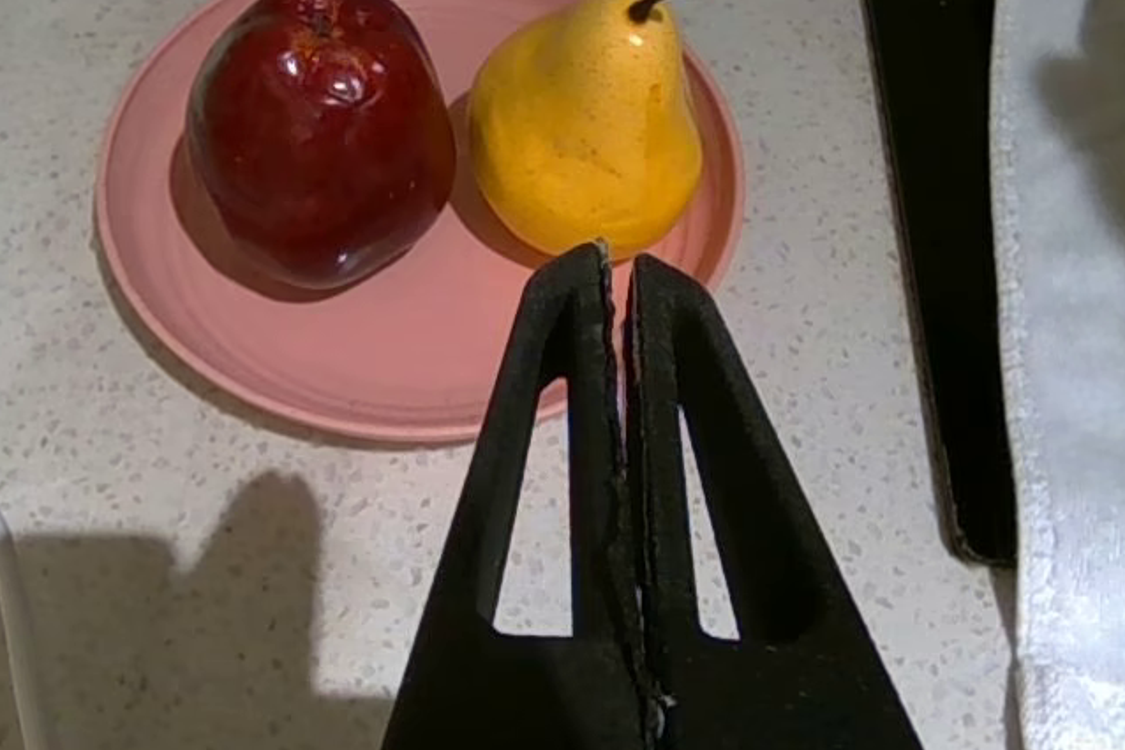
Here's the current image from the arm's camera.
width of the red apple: 6.7 cm
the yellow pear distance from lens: 30.3 cm
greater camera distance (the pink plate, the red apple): The pink plate
